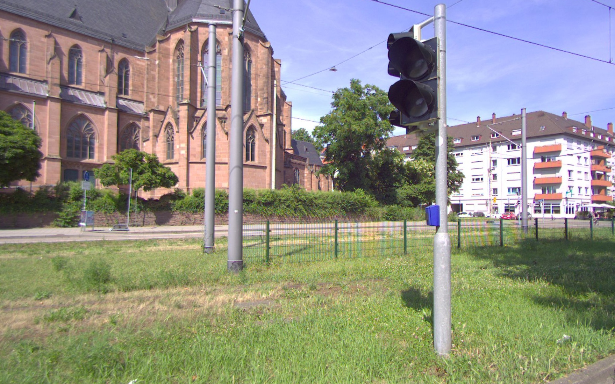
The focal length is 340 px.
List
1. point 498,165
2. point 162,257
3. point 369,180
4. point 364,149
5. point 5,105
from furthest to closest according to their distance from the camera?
point 498,165 → point 369,180 → point 364,149 → point 5,105 → point 162,257

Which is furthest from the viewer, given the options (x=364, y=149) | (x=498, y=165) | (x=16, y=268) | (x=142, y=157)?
(x=498, y=165)

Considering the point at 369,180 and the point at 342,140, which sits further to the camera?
the point at 369,180

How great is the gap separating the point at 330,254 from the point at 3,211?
23.2 m

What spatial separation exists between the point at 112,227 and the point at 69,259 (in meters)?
14.3

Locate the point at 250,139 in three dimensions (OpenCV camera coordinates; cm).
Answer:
(-628, -548, 3790)

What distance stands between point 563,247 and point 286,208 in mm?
23258

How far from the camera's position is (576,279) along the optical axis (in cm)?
688

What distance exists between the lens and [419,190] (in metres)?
48.0

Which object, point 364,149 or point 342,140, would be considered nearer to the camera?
point 342,140

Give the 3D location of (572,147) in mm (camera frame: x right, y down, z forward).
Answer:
(51141, -8218, 66779)

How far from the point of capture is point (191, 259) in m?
9.75

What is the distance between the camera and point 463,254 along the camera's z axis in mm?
10452

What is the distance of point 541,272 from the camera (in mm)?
7501

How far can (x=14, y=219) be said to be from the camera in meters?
22.3

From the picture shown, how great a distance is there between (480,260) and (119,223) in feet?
81.0

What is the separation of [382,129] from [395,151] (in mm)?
7312

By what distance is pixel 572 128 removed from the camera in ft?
229

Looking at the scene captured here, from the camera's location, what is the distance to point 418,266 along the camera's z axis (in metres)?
8.32

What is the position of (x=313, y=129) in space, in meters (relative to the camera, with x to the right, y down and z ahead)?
(0.68, -7.46, 42.60)

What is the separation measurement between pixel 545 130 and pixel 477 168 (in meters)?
13.8

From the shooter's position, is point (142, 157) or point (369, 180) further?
point (369, 180)

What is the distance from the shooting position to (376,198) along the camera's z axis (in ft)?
159
